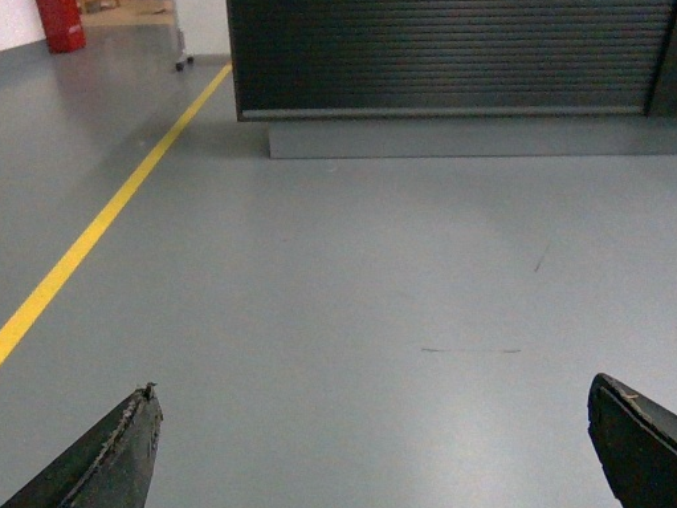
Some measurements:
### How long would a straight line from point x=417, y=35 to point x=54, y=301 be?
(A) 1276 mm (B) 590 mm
(A) 1276 mm

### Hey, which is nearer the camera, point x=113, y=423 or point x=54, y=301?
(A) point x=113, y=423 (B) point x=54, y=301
(A) point x=113, y=423

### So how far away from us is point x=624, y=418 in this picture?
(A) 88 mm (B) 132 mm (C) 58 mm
(A) 88 mm

